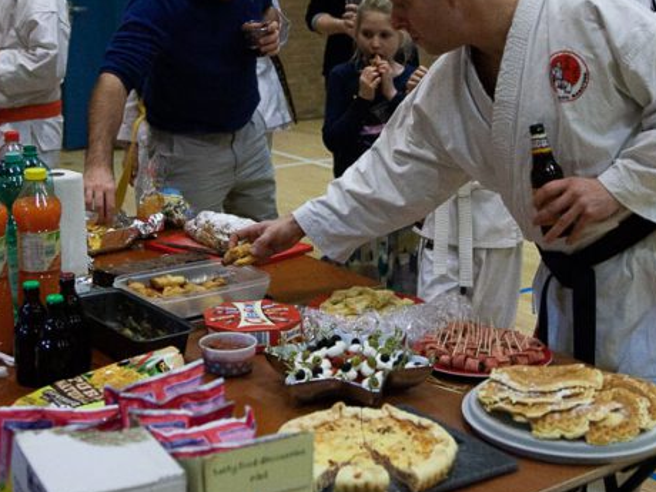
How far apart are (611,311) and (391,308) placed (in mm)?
478

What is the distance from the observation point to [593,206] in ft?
6.71

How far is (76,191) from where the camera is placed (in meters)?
2.52

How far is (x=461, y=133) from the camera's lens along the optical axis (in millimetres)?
2320

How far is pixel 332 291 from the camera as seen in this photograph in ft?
8.57

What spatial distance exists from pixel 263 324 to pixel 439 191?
0.52 meters

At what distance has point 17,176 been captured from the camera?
7.71 feet

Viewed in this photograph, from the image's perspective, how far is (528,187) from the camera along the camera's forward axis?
221 centimetres

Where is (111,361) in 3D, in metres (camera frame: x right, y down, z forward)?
(-0.43, 0.23, 2.20)

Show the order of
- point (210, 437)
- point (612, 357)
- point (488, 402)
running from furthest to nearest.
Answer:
point (612, 357) > point (488, 402) > point (210, 437)

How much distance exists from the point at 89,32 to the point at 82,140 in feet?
3.12

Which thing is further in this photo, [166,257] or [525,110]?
[166,257]

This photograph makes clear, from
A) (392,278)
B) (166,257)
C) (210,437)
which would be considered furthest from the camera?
(392,278)

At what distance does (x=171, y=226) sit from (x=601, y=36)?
1490mm

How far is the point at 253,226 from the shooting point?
2.67 meters

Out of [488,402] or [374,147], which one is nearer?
[488,402]

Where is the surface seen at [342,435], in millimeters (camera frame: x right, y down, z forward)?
(25, 305, 1767)

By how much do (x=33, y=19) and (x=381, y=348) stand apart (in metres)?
2.63

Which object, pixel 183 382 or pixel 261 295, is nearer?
pixel 183 382

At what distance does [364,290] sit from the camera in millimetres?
2550

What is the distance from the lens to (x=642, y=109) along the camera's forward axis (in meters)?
2.17

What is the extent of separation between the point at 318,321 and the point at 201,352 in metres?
0.25

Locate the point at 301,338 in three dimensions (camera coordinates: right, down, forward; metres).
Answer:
(-0.05, 0.18, 2.15)
